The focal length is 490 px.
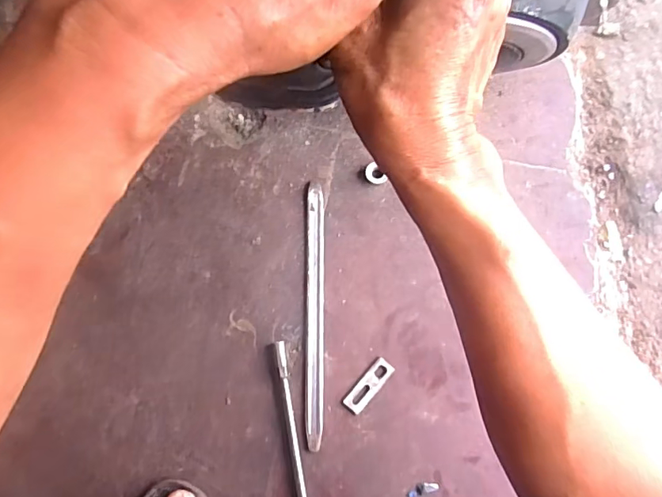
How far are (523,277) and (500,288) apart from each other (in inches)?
0.51

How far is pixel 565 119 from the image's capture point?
574 mm

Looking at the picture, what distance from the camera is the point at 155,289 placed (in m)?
0.555

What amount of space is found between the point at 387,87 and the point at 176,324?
425mm

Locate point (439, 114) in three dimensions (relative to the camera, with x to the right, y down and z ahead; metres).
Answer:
(0.045, -0.056, 0.205)

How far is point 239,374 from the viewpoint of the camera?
536 mm

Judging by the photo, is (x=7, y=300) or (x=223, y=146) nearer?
(x=7, y=300)

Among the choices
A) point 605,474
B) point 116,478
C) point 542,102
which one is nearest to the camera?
point 605,474

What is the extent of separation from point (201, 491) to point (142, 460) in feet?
0.241

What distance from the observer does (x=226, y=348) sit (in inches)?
21.28

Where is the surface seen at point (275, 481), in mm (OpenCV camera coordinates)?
(-57, 243, 514)

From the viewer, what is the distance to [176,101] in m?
0.146

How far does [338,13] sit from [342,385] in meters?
0.435

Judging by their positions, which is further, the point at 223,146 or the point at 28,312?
the point at 223,146

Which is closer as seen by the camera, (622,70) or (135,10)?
(135,10)

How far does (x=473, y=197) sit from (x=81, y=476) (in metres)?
0.519

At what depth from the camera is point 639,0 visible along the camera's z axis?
2.033 feet

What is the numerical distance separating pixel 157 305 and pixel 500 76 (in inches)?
18.55

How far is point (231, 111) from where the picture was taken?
590 millimetres

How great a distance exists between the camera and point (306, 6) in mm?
147

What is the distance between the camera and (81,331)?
1.794 ft

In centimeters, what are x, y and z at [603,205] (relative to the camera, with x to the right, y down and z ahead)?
(31.7, -5.0, 57.4)

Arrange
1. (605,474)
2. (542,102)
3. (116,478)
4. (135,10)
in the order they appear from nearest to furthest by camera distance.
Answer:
(135,10) → (605,474) → (116,478) → (542,102)
